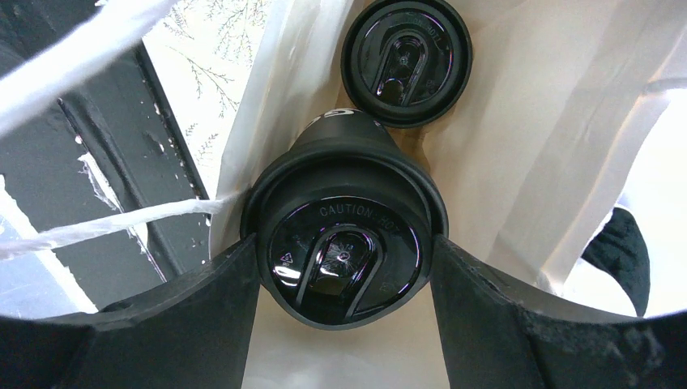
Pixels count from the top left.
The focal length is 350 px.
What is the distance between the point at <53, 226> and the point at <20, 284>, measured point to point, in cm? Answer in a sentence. The estimated distance from the point at <20, 284> to the point at <53, 226> is 5.6 centimeters.
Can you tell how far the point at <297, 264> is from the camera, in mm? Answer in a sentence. Along the camera's viewing axis, the point at <297, 264> is 136 millimeters out.
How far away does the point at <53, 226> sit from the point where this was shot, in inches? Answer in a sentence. From where the picture was taken, the point at <53, 226> is about 10.9 inches away.
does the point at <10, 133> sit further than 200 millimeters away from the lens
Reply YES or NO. YES
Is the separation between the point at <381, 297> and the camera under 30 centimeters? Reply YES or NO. YES
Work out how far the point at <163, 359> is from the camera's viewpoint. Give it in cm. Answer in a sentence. From the viewpoint of this photo, the point at <163, 359> is 6.9 centimeters away.
